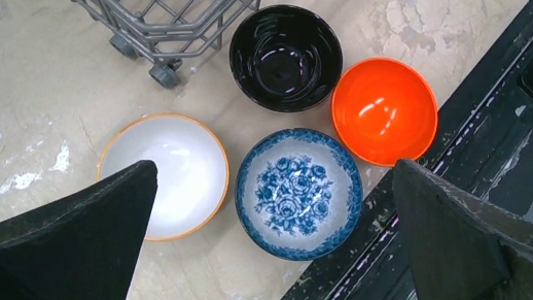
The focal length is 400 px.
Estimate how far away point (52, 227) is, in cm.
8.4
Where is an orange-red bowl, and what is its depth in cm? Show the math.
Location: (384, 103)
Edges: (335, 125), (434, 96)
Span in the image = sqrt((434 - 335)^2 + (125 - 96)^2) = 103 px
Real span: about 10.9 cm
Depth = focal length * real span / span in the image = 400 * 10.9 / 103 = 42.3 cm
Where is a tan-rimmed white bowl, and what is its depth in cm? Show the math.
Location: (186, 152)
Edges: (129, 124), (208, 221)
Span in the image = sqrt((208 - 129)^2 + (221 - 124)^2) = 125 px
Real span: about 11.3 cm
Depth = focal length * real span / span in the image = 400 * 11.3 / 125 = 36.2 cm
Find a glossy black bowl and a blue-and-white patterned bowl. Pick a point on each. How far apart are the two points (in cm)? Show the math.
Glossy black bowl: at (285, 52), depth: about 43.8 cm
Blue-and-white patterned bowl: at (298, 186), depth: about 41.3 cm
Offset across the image: about 14.1 cm
Depth offset = 43.8 - 41.3 = 2.5 cm
Total distance = sqrt(offset across the image^2 + depth offset^2) = sqrt(14.1^2 + 2.5^2) = 14.3 cm
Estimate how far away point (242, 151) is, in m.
0.421
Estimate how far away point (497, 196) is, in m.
0.455
